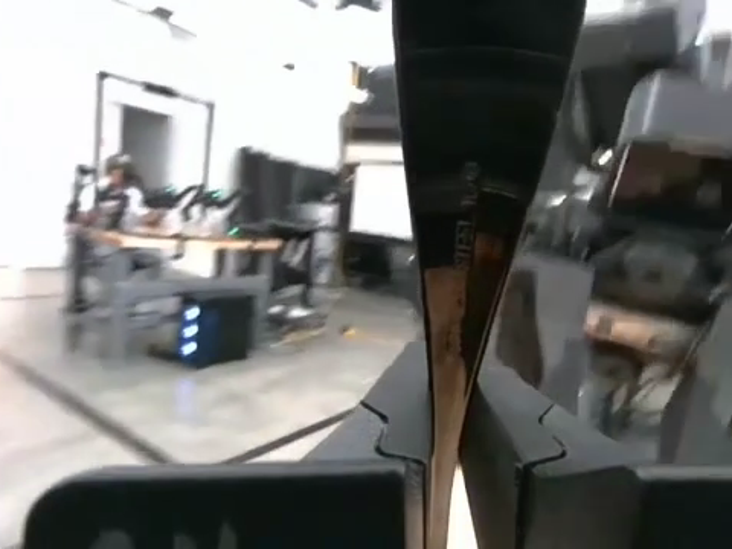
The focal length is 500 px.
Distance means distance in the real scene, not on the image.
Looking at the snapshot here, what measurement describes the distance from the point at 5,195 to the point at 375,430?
4.822 metres

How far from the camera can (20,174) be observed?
396.9 centimetres

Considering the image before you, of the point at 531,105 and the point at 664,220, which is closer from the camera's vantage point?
the point at 531,105

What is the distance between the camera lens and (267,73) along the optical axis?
15.525 ft

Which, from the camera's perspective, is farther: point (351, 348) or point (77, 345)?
point (351, 348)

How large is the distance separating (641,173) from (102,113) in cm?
466.9

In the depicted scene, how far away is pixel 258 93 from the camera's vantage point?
4727mm

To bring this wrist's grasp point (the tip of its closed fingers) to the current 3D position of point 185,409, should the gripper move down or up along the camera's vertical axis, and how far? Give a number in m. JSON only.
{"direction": "down", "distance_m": 0.706}

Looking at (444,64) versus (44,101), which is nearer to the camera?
(444,64)

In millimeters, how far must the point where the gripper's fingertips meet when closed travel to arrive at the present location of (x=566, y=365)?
77

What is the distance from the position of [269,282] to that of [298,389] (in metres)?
1.015

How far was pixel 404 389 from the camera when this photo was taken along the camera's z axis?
0.262 feet

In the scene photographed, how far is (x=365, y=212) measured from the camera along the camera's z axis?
5.541 metres

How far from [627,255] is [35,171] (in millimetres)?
4733

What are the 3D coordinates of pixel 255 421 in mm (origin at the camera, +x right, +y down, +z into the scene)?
(-581, 778, 2639)

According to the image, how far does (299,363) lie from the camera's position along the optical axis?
3630mm

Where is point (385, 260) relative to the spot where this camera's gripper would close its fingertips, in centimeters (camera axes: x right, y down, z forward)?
(21.3, -18.8, 567.2)

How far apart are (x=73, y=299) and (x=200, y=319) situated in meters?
0.901

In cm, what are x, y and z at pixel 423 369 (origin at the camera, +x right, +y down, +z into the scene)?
(1.0, 1.7, 8.8)

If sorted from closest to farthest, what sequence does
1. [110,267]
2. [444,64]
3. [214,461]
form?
1. [444,64]
2. [214,461]
3. [110,267]

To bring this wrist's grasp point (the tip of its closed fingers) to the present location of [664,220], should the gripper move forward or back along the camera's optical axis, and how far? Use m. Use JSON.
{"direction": "forward", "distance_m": 0.068}

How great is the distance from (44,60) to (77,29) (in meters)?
0.344

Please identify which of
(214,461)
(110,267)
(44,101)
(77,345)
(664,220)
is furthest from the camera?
(44,101)

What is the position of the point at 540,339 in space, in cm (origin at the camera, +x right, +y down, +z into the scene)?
(6.1, 2.3, 17.0)

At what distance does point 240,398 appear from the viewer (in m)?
2.909

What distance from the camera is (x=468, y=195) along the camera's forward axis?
68 millimetres

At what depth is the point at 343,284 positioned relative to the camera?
5884 millimetres
